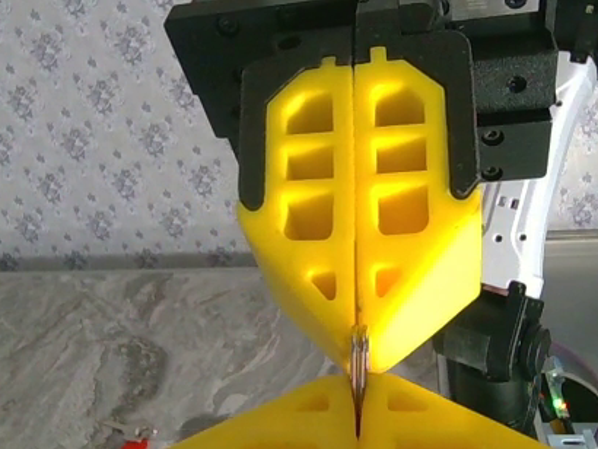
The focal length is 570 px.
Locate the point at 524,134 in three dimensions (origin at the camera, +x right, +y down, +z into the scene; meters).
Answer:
(0.064, -0.026, 0.158)

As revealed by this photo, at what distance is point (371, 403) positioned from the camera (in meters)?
0.08

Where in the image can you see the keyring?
(358, 359)

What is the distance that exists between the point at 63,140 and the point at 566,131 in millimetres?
668

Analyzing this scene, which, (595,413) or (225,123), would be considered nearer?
(225,123)

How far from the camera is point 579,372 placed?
1.769 ft

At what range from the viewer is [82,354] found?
67.1cm

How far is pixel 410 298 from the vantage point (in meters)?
0.11

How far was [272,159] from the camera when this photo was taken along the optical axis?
0.399 feet

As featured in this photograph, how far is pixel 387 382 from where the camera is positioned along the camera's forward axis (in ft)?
0.28

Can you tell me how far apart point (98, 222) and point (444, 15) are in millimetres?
813

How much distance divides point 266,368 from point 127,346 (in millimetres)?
171

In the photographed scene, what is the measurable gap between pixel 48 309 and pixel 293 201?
0.72m

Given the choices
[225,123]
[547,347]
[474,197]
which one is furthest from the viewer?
[547,347]

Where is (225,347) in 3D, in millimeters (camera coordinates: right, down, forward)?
(-80, 135, 649)

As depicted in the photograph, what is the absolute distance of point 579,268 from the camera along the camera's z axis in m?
0.69

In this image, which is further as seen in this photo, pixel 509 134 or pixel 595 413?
pixel 595 413

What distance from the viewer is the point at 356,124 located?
0.394 ft
